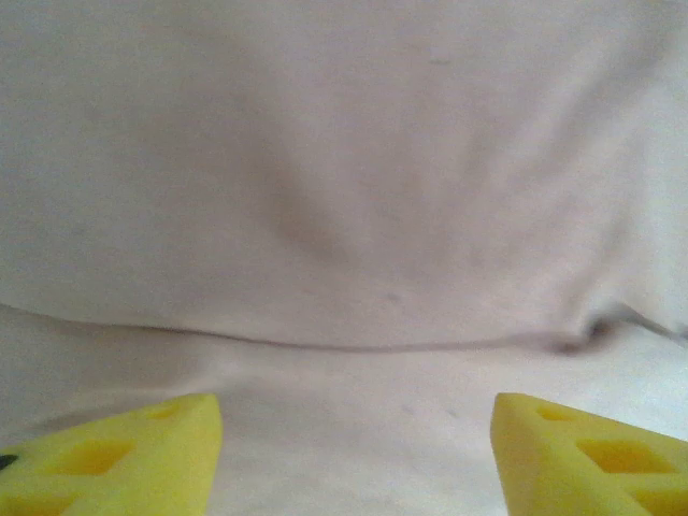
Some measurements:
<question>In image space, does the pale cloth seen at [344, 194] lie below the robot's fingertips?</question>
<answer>no</answer>
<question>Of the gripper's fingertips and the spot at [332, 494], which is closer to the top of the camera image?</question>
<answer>the gripper's fingertips</answer>
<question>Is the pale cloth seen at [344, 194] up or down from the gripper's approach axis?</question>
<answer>up</answer>
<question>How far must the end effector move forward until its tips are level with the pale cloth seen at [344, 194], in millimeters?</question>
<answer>about 40 millimeters</answer>
